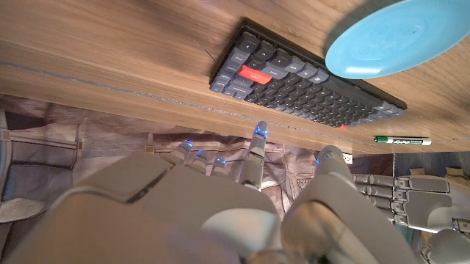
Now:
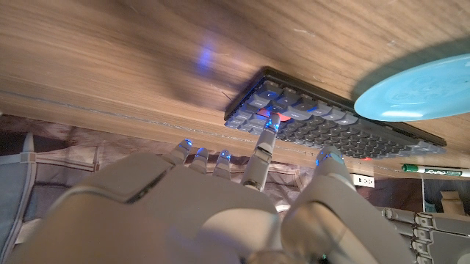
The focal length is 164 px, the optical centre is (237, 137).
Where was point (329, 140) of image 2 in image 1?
[307, 104]
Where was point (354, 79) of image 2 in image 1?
[324, 32]
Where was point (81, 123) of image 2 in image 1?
[59, 98]
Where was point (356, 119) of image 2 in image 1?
[327, 76]
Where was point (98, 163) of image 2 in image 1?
[80, 141]
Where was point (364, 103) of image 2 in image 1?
[334, 59]
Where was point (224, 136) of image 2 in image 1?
[210, 109]
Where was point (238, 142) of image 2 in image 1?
[224, 116]
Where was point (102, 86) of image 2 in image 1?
[81, 44]
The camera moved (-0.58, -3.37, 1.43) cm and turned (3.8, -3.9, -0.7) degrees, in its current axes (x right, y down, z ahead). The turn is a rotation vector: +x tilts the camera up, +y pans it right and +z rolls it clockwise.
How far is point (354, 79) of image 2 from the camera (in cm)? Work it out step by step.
In image 1: (324, 32)
Lens distortion: small, but non-square pixels can throw off triangulation
Depth by eye ~ 13.4 cm
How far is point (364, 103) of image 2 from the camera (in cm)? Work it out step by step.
In image 1: (334, 59)
Lens distortion: small, but non-square pixels can throw off triangulation
Depth by eye ~ 14.6 cm
